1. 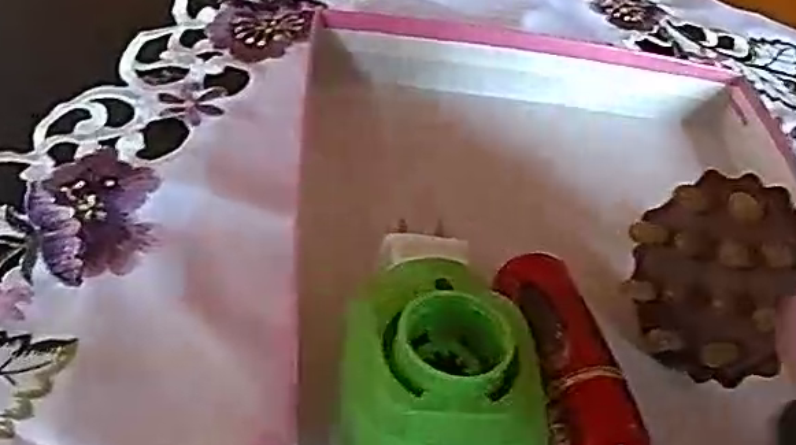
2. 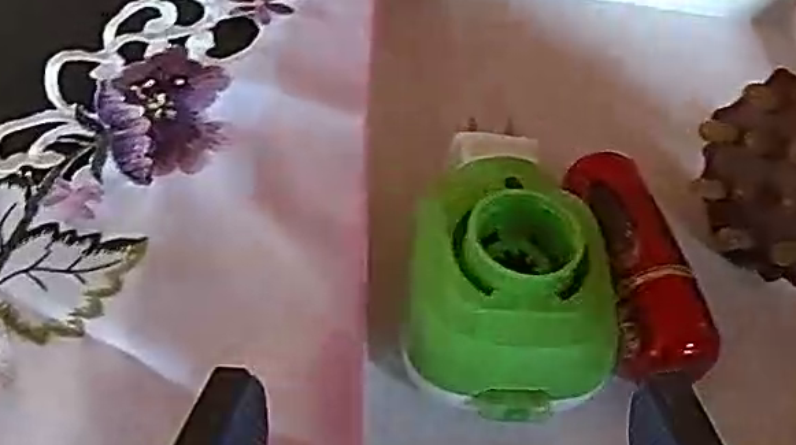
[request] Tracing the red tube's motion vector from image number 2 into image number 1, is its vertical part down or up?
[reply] down
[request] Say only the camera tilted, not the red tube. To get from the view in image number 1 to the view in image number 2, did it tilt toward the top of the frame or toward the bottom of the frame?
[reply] toward the bottom of the frame
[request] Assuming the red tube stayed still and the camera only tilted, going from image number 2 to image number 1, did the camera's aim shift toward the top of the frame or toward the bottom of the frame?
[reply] toward the top of the frame
